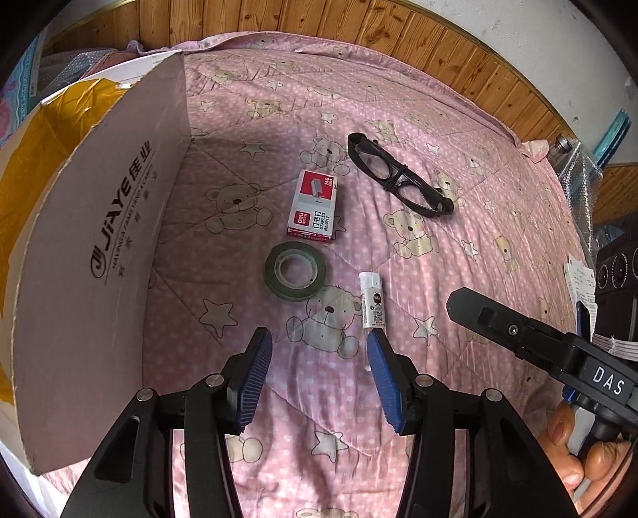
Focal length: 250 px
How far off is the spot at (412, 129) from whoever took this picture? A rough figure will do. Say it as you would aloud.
thirty-three centimetres

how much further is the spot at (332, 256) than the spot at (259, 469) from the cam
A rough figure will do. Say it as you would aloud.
eight centimetres

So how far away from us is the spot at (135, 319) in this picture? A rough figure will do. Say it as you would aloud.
fourteen centimetres

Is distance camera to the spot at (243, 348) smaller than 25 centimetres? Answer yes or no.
yes

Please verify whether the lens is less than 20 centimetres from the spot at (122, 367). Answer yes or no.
yes

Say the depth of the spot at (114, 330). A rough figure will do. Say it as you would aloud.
eleven centimetres

